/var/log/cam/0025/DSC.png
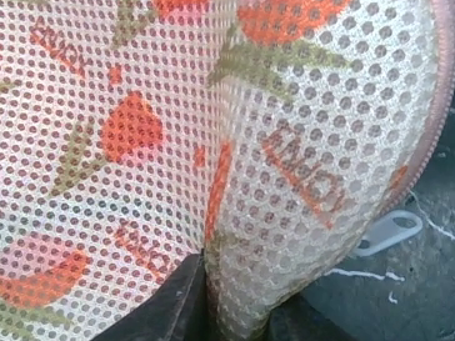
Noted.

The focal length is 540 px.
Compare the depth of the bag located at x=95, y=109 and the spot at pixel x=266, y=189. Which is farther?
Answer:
the bag located at x=95, y=109
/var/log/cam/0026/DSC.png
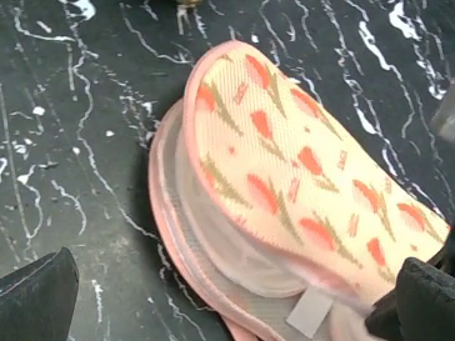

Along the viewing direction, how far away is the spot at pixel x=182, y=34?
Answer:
0.430 m
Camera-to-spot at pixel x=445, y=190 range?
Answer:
0.489 m
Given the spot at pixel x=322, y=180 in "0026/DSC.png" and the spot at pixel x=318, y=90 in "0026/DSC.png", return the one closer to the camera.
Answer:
the spot at pixel x=322, y=180 in "0026/DSC.png"
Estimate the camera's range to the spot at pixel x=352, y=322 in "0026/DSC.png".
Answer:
0.360 m
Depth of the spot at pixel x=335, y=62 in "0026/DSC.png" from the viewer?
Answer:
0.484 m
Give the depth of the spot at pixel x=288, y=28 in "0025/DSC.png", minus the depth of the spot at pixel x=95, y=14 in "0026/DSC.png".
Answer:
-0.305 m
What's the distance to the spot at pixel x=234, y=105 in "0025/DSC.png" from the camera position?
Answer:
0.109 m
